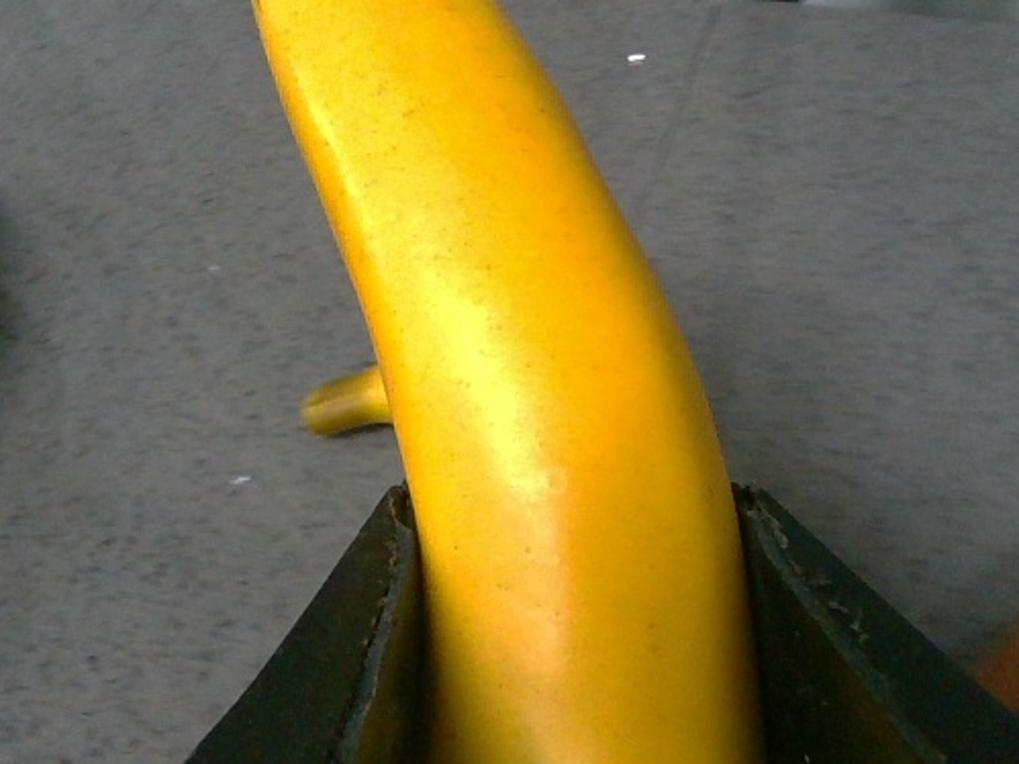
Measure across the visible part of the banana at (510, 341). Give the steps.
True size ≈ 3.2 cm
Endpoints: (381, 369), (669, 308)
Apparent size = √((669 - 381)² + (369 - 308)²) = 294 px
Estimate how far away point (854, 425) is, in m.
0.24
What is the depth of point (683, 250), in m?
0.29
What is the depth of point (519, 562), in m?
0.08
